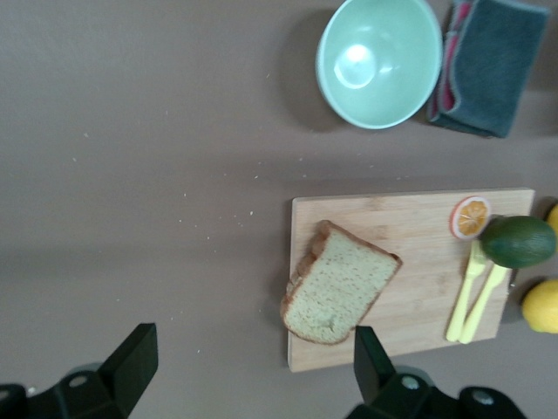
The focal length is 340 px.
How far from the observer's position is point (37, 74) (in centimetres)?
29.6

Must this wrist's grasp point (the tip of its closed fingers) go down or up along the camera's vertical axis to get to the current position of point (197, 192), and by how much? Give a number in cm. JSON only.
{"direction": "up", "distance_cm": 8.0}

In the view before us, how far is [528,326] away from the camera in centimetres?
54.7

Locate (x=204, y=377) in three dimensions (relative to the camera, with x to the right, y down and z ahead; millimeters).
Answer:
(-100, 217, 437)

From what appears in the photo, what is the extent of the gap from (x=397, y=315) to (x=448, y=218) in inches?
5.79

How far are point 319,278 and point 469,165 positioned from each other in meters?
0.241

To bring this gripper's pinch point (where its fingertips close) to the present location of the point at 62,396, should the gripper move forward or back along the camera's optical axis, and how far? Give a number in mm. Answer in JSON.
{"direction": "back", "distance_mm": 65}

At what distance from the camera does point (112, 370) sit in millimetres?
113

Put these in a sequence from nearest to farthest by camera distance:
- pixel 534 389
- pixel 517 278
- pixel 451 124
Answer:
pixel 451 124
pixel 517 278
pixel 534 389

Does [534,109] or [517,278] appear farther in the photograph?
[517,278]

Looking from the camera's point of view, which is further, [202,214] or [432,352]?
[432,352]

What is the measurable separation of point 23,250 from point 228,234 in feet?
0.678

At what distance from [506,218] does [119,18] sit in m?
0.477

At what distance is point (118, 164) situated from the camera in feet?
1.095

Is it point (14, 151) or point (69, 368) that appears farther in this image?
point (69, 368)

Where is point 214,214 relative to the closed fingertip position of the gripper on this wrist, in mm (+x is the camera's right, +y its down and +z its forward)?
(-62, -56, 208)

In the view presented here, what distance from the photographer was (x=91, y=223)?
34.5 cm

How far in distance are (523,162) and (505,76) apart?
129mm

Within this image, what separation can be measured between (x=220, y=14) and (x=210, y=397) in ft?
1.496

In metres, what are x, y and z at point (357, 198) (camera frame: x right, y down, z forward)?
(0.088, -0.014, 0.390)

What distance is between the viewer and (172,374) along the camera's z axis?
16.70 inches

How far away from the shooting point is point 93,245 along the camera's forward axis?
35.3 centimetres

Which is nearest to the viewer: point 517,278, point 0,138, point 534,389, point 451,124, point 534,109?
point 0,138

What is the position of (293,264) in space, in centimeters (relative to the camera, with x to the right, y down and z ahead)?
(1.4, 6.4, 40.3)

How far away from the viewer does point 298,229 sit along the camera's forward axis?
1.260 feet

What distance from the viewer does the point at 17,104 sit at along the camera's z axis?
11.80 inches

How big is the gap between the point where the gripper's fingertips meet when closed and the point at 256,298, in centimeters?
26.0
